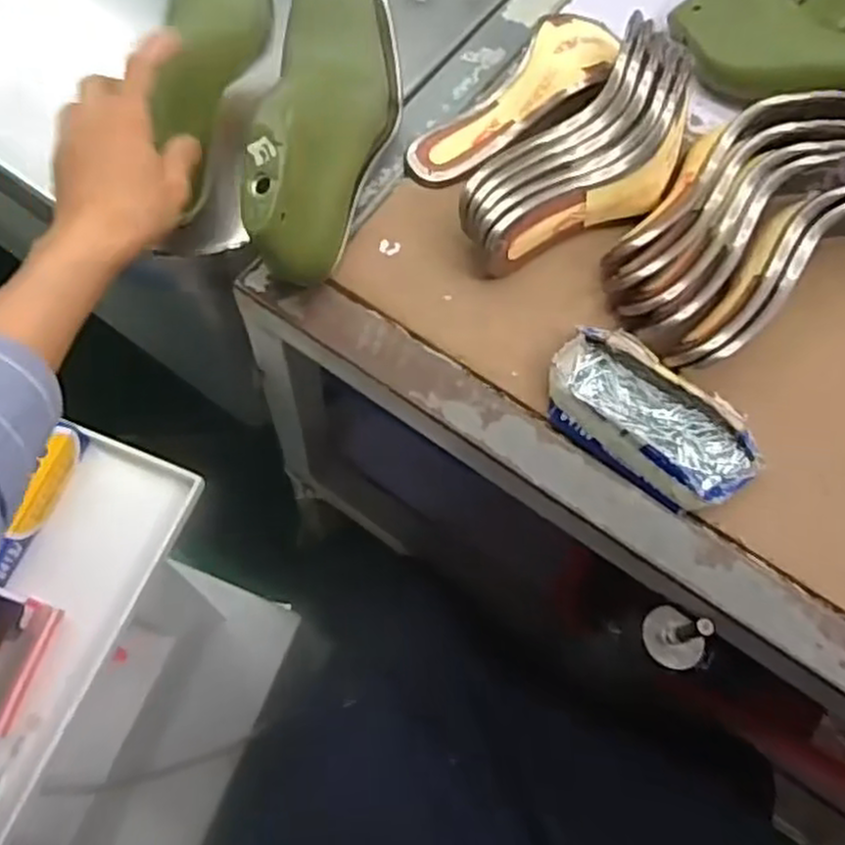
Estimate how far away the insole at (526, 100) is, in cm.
58.2
